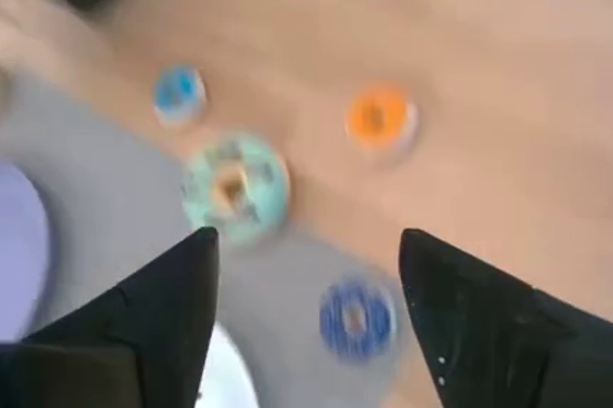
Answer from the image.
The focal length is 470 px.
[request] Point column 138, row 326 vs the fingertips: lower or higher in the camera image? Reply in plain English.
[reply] In the camera image, point column 138, row 326 appears lower than the fingertips.
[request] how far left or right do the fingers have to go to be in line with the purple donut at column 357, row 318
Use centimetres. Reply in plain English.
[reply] Taken left-right from the claw, the purple donut at column 357, row 318 is located 4.3cm right.
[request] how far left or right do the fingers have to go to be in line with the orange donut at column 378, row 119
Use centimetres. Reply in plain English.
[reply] Taken left-right from the claw, the orange donut at column 378, row 119 is located 6.1cm right.
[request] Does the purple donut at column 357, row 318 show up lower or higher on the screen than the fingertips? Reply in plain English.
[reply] In the image, the purple donut at column 357, row 318 appears lower than the fingertips.
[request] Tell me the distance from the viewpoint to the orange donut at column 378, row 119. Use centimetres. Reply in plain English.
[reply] As far as I can tell, the orange donut at column 378, row 119 is 31.8cm from the camera.
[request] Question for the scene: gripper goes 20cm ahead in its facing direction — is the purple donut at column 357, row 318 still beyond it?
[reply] nope
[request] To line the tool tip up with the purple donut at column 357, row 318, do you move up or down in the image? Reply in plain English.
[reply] In the gripper's camera frame, the direction toward the purple donut at column 357, row 318 is down.
